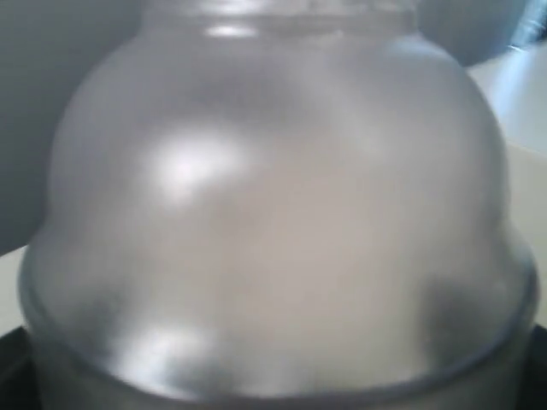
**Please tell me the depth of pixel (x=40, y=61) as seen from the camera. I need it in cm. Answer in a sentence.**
The camera sees pixel (x=40, y=61) at a depth of 72.2cm.

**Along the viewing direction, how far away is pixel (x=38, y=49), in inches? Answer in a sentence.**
Along the camera's viewing axis, pixel (x=38, y=49) is 28.0in out.

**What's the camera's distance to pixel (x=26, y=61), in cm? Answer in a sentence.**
The estimated depth of pixel (x=26, y=61) from the camera is 71.0cm.

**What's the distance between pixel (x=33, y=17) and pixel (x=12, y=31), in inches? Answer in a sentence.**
Pixel (x=33, y=17) and pixel (x=12, y=31) sit about 1.6in from each other.

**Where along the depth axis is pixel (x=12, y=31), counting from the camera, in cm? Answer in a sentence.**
The estimated depth of pixel (x=12, y=31) from the camera is 67.8cm.

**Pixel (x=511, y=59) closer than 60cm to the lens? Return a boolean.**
False

